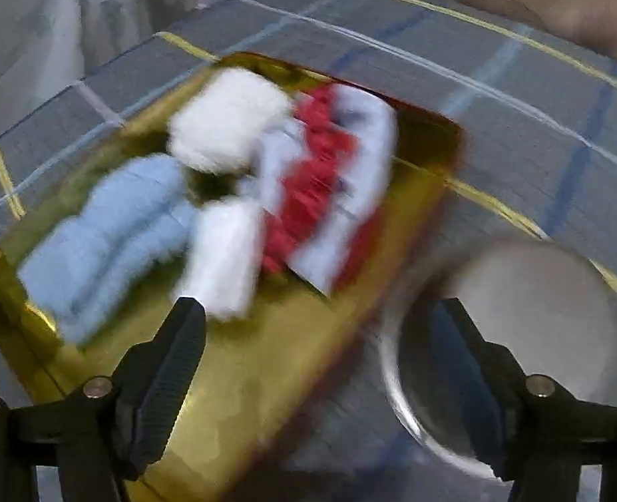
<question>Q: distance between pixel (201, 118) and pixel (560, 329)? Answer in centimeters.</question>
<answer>22.2 centimeters.</answer>
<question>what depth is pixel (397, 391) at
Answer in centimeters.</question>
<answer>17.6 centimeters.</answer>
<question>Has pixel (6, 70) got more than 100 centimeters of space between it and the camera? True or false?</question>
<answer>False.</answer>
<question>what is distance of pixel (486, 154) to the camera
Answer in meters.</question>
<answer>0.251 meters.</answer>
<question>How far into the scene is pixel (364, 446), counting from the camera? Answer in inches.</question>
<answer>6.5 inches.</answer>
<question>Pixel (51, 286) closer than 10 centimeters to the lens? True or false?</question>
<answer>False.</answer>
